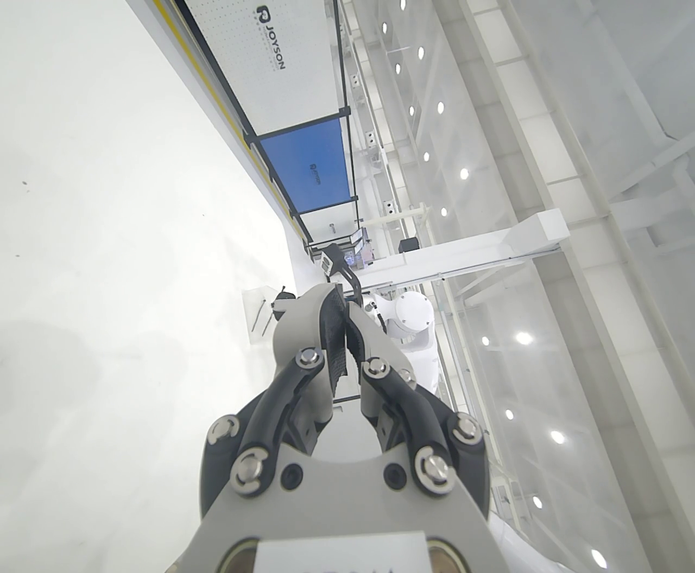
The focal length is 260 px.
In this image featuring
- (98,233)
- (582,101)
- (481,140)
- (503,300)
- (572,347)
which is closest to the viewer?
(98,233)

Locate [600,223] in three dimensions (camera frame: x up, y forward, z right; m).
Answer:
(0.701, 2.203, 2.389)

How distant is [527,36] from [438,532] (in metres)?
4.080

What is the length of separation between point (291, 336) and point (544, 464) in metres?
4.543

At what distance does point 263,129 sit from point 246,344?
2405mm

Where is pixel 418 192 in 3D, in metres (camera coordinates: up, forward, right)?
(1.992, 4.652, 1.464)

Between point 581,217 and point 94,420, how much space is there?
3277mm

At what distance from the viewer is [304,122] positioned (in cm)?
217.5

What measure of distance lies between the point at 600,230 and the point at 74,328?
3329 mm

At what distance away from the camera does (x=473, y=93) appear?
3.109m

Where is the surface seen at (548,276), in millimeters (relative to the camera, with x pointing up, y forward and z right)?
(260, 2720, 2297)

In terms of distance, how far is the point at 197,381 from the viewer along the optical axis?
28.1 cm

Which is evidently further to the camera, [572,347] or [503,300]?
[503,300]

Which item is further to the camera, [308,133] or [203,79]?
[308,133]

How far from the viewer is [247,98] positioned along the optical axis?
1.905 metres

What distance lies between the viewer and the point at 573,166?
2319mm

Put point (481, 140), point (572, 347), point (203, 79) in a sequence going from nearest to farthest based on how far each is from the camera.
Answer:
point (203, 79)
point (572, 347)
point (481, 140)

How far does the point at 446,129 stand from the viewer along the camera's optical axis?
3.647 metres

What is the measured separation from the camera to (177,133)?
33.2 centimetres

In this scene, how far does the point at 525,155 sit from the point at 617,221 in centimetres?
103.5

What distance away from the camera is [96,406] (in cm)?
17.0

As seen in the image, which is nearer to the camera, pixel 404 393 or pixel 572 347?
pixel 404 393

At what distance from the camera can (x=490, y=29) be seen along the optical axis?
265.0 centimetres
